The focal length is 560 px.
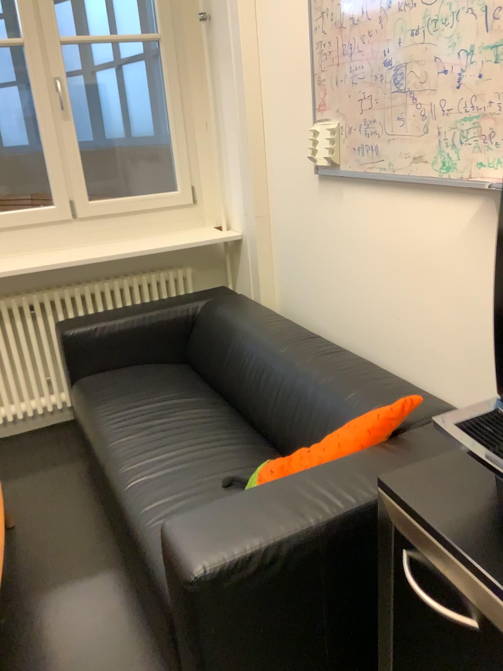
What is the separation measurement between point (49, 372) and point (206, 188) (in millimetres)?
1205

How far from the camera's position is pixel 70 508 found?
88.8 inches

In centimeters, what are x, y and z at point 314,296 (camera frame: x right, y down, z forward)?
(25, -12, 218)

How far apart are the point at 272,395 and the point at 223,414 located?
0.29 metres

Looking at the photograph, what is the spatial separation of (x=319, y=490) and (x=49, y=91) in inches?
87.5

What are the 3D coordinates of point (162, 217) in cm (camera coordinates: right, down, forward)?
(-46, -58, 293)

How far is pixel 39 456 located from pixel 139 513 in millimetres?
1309

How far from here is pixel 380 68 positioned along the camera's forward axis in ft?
4.98

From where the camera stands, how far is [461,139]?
1287 millimetres

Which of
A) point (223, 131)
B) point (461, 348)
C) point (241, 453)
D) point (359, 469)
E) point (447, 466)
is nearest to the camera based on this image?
point (447, 466)

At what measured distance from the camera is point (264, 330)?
2195 millimetres

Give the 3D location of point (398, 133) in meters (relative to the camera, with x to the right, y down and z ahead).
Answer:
(0.40, -0.52, 1.50)

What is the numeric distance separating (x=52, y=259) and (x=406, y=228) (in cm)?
169

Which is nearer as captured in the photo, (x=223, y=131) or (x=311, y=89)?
(x=311, y=89)

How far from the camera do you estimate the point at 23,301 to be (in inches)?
102

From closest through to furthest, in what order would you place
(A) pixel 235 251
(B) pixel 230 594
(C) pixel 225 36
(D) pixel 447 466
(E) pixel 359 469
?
(D) pixel 447 466 < (B) pixel 230 594 < (E) pixel 359 469 < (C) pixel 225 36 < (A) pixel 235 251

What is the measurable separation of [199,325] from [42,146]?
1.11 meters

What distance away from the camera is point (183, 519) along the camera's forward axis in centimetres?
118

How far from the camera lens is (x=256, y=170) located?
2346mm

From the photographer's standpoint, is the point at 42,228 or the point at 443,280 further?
the point at 42,228

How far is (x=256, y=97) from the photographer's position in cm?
226

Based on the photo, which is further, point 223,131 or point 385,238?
point 223,131

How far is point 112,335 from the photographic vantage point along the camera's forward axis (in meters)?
2.45
